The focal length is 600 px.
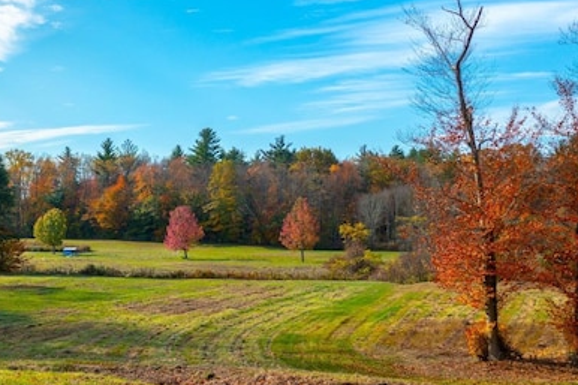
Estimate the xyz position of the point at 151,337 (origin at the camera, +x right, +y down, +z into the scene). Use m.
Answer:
(-4.48, 4.75, 18.96)

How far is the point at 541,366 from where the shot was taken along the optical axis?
16143 millimetres

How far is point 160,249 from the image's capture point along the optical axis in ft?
239

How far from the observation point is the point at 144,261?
57421 millimetres

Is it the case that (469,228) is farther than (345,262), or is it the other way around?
(345,262)

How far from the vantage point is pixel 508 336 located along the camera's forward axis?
789 inches

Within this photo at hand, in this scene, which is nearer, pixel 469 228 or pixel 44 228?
pixel 469 228

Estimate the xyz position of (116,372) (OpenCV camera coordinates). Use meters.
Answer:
(-3.99, 4.15, 13.25)

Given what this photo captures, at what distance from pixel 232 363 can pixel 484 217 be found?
24.8ft

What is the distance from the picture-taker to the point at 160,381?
1274cm

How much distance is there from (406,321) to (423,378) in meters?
8.78

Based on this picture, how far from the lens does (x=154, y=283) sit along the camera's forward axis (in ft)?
114

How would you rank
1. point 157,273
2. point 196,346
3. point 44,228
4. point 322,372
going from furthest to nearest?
point 44,228
point 157,273
point 196,346
point 322,372

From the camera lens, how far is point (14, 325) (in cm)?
1985

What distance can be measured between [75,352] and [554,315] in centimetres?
1297

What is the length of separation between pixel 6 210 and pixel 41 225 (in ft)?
85.8

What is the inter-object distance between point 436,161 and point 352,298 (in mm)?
14543

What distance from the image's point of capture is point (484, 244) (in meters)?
16.0

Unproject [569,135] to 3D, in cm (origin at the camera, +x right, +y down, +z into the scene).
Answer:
(696, -137, 1607)

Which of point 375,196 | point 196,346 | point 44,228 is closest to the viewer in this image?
point 196,346

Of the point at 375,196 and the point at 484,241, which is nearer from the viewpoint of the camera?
the point at 484,241

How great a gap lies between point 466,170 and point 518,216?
1832 mm

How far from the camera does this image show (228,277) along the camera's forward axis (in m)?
41.6
